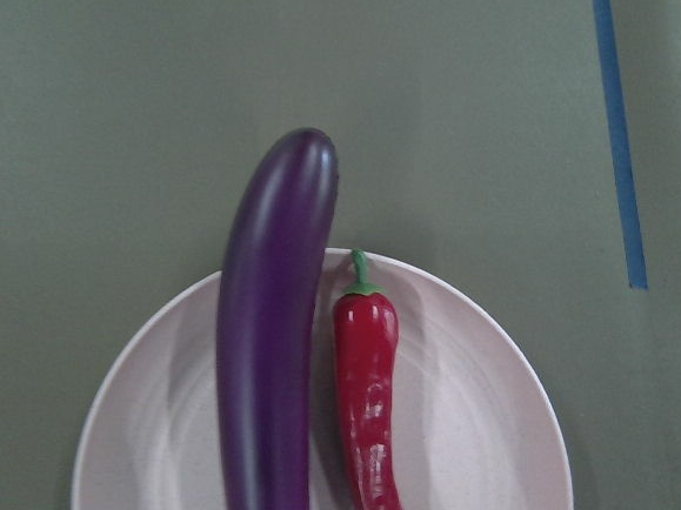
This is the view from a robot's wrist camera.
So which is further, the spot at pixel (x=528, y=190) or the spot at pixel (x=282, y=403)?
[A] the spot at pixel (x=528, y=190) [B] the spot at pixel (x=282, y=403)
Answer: [A]
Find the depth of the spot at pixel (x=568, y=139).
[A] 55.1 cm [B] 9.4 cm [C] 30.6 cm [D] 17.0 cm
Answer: [C]
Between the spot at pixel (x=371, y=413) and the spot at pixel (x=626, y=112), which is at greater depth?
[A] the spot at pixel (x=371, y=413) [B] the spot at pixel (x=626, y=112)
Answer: [B]
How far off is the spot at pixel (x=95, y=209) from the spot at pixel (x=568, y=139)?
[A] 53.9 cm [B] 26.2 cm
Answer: [B]
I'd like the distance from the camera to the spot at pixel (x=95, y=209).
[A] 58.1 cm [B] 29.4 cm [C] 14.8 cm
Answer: [B]
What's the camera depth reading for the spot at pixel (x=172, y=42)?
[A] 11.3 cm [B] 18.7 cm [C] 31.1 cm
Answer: [C]
